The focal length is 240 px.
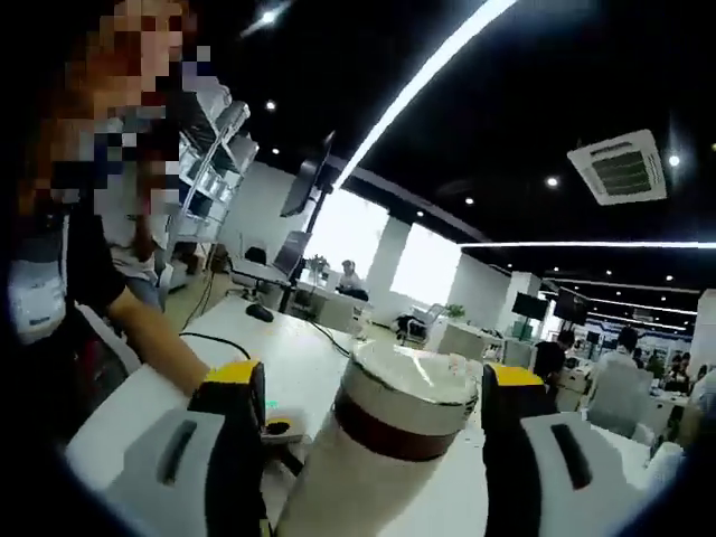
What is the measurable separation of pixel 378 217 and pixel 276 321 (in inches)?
172.24

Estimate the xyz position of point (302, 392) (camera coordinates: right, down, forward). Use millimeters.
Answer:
(-131, 256, 396)

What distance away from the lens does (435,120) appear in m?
2.33

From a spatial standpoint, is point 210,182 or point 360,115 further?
point 360,115

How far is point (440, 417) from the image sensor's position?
0.232ft

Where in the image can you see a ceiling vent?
(622, 168)

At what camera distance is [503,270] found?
218.18 inches

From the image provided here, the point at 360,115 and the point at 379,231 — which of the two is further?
the point at 379,231

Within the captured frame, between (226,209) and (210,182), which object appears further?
(226,209)

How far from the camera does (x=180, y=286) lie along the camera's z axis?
223.1 cm

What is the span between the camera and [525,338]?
2.88m

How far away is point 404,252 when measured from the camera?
5.05 metres

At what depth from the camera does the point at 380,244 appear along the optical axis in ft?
16.15

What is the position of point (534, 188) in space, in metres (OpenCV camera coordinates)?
(2.294, -1.018, 2.604)

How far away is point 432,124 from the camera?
95.68 inches

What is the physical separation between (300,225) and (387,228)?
1820mm

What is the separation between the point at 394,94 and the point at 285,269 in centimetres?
226.4

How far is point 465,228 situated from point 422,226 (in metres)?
1.04
